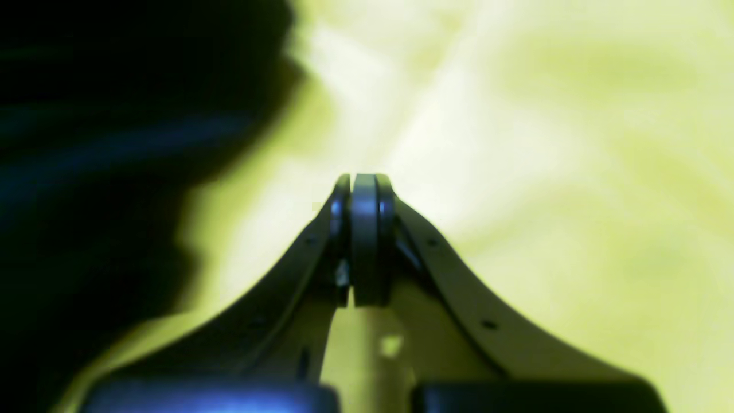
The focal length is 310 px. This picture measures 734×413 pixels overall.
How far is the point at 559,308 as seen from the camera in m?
0.145

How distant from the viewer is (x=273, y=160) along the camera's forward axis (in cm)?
14.3

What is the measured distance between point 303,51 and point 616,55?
153mm

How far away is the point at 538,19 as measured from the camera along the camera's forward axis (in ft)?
0.500

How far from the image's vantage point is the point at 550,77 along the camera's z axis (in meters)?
0.152

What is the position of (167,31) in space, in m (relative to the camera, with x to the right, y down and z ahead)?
(-0.092, -0.080, 0.142)

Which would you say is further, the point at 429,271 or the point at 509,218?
the point at 509,218

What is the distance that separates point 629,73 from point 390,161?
0.128 meters

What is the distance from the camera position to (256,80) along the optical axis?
0.144m

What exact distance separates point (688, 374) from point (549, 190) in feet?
0.360

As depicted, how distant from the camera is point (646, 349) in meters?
0.146

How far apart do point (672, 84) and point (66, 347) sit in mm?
307

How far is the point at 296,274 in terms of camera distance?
7.2 cm

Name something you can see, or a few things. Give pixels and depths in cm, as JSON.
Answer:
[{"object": "pale yellow-cream cloth", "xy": [545, 172], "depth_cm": 14.9}]

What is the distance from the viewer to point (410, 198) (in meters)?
0.146

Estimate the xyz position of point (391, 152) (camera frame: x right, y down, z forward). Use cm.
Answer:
(1.1, -2.5, 14.6)
